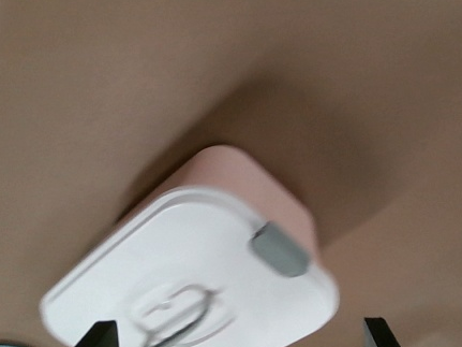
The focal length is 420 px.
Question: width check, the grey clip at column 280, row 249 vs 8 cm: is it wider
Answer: nope

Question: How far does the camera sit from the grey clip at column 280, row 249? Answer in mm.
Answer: It's about 398 mm away.

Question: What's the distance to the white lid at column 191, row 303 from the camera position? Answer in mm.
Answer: About 460 mm from the camera.

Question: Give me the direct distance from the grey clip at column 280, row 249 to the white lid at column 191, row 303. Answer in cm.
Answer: About 13.5 cm apart.

